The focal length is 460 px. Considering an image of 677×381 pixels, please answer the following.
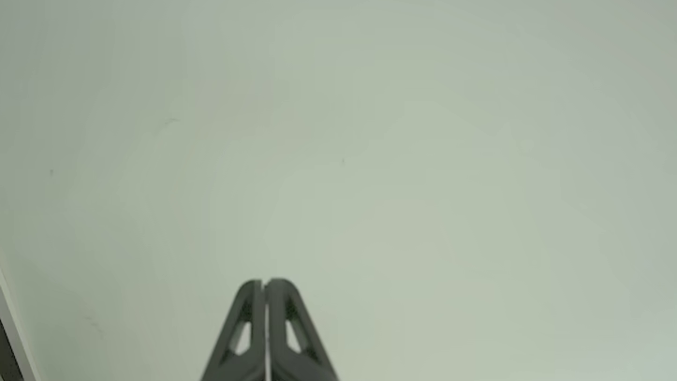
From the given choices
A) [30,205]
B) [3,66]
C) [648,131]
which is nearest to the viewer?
[3,66]

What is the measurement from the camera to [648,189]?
748 mm

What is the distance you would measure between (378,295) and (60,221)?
52.1 centimetres

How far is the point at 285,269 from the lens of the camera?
0.72 meters

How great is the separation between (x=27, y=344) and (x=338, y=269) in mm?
580

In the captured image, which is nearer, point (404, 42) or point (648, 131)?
point (404, 42)

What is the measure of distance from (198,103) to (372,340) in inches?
19.51

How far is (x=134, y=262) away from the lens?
0.68m

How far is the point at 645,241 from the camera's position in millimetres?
786

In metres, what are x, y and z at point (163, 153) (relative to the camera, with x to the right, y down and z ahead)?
(-0.242, -0.053, 0.620)

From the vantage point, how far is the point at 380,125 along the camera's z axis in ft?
2.15

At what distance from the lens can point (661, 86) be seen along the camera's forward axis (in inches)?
27.08

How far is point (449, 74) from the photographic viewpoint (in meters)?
0.64

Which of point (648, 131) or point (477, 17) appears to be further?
point (648, 131)

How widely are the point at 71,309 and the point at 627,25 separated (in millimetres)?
897

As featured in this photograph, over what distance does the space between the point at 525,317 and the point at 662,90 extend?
0.39 metres

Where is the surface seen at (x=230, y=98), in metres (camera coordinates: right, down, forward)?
(-0.141, -0.120, 0.607)

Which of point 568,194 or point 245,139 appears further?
point 568,194

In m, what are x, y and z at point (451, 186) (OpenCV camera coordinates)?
(0.160, -0.003, 0.707)

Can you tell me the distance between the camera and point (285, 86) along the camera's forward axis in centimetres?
61.2

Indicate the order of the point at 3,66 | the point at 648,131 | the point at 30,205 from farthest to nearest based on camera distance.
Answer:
1. the point at 648,131
2. the point at 30,205
3. the point at 3,66

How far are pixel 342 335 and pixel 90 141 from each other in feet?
1.69

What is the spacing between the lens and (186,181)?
2.101 ft
